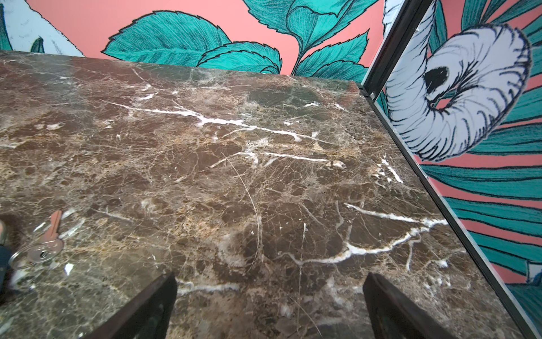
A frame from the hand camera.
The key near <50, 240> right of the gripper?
no
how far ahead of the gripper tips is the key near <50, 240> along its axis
2 inches
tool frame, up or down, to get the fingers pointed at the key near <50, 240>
down
